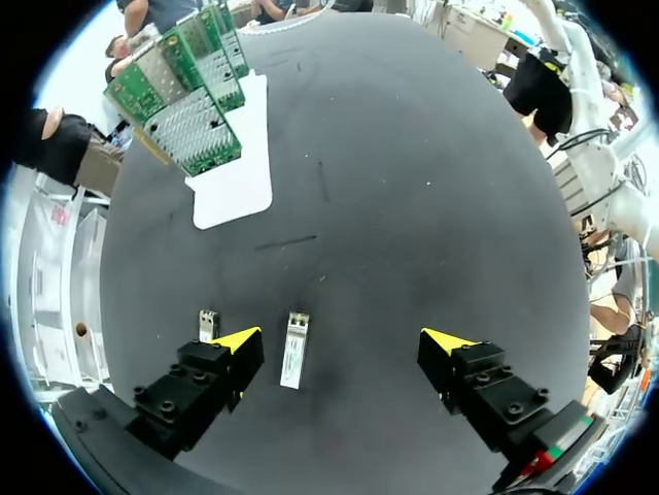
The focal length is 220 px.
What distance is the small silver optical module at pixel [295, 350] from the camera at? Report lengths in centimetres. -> 14.1 centimetres
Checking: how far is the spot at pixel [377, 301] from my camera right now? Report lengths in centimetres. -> 15.4 centimetres
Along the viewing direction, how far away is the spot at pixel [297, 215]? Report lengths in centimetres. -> 17.1 centimetres
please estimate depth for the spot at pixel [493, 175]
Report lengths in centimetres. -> 17.8 centimetres
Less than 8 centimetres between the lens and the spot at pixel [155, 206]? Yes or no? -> no
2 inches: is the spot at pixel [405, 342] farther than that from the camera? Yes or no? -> yes
